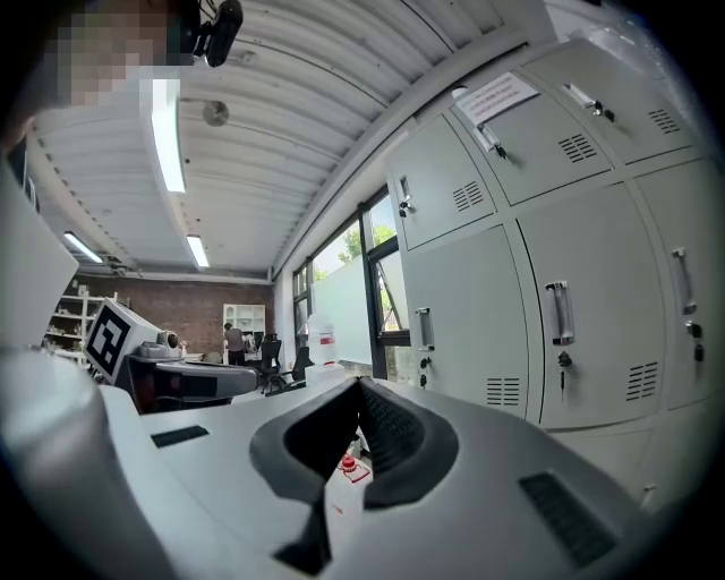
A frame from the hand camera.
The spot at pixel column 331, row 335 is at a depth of 1.490 metres.
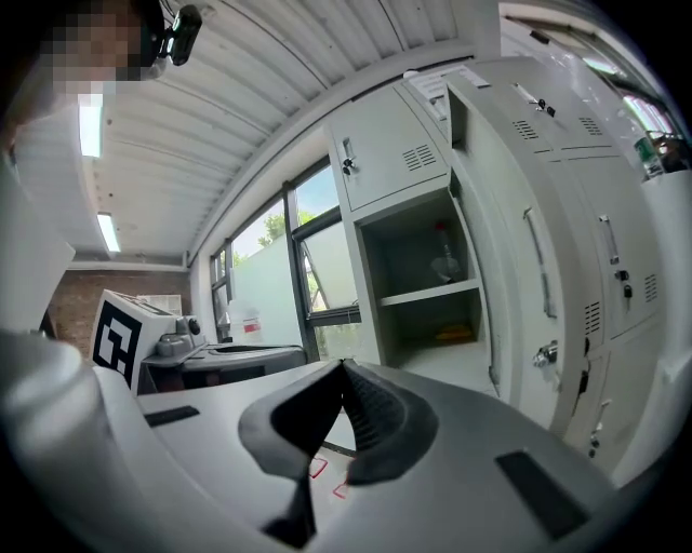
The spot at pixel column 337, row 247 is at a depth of 1.446 metres.
